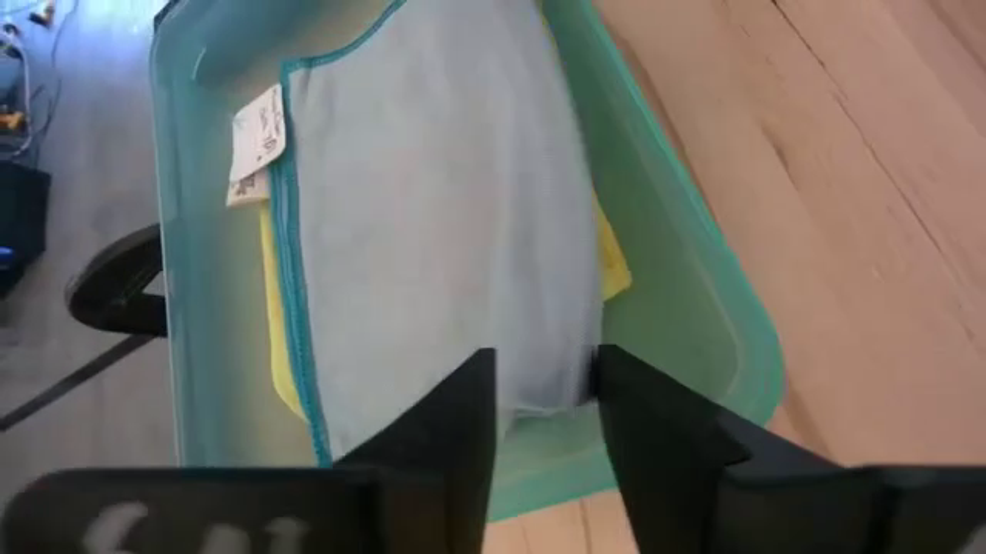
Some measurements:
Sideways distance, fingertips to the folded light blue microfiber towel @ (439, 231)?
Estimate: 3.0 centimetres to the left.
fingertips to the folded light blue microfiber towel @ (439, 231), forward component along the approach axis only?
Around 7.1 centimetres forward.
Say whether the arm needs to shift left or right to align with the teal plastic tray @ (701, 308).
The answer is right.
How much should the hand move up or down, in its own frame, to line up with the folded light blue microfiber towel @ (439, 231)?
1.3 centimetres up.
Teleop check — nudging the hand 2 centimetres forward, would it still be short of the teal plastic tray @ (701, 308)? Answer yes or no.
Yes.
